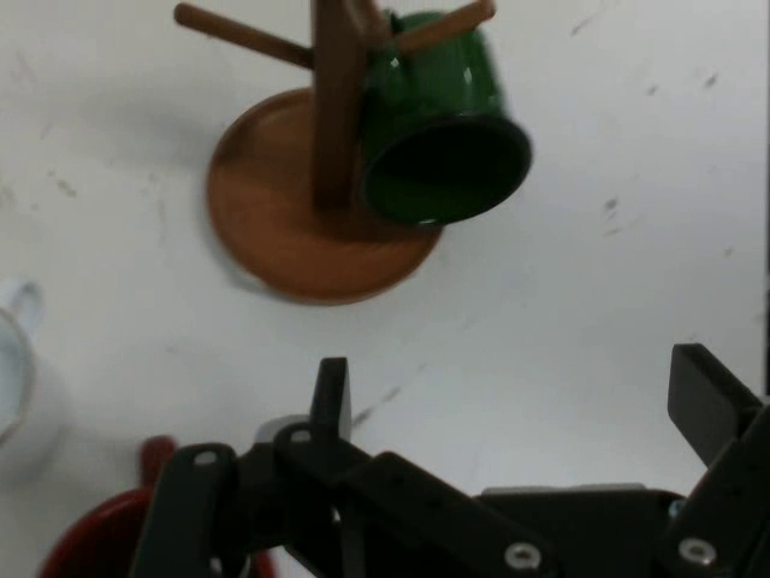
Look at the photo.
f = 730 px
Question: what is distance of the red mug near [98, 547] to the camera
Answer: The camera is 30.0 centimetres from the red mug near [98, 547].

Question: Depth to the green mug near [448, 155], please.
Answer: I'd say 42.3 centimetres.

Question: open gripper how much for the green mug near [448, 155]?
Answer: I'd say 7.3 centimetres.

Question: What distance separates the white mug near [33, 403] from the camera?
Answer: I'd estimate 38.4 centimetres.

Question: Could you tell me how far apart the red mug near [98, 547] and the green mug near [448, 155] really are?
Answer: It's about 26.9 centimetres.

